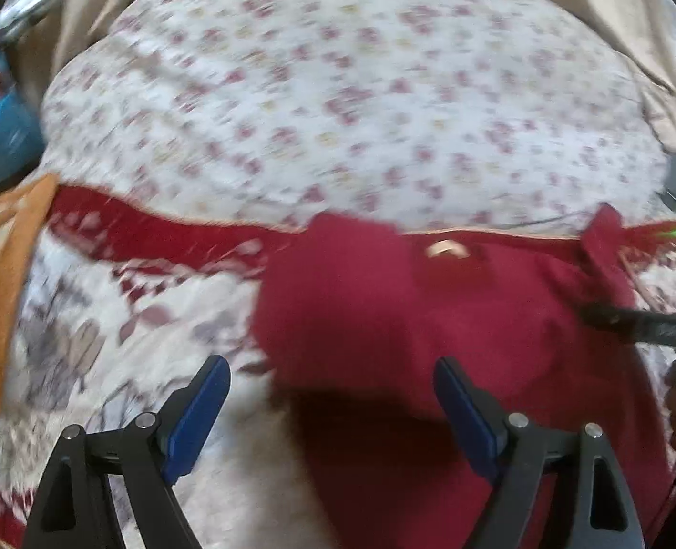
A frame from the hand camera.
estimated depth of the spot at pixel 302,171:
384mm
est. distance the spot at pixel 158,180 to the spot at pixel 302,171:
225mm
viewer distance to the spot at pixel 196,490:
131mm
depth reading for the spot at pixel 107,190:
333mm
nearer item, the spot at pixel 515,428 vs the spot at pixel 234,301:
the spot at pixel 515,428
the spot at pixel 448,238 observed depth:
392mm
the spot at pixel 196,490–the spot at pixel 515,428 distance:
181mm
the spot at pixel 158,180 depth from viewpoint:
373mm
